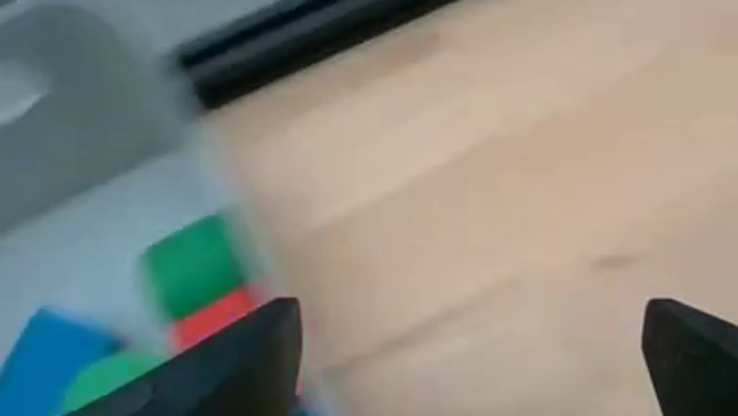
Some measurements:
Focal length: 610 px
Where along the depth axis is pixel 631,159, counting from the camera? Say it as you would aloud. Twenty-two centimetres.
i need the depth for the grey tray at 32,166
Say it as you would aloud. Twenty-two centimetres.
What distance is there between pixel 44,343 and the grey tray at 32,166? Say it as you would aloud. Six centimetres.
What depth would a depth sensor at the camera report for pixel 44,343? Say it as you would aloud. Twenty centimetres.
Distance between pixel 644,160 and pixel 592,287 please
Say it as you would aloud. Five centimetres.
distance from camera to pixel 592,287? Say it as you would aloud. Twenty centimetres.
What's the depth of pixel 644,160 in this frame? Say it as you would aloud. Twenty-one centimetres.
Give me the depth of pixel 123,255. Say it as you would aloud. Twenty-three centimetres.
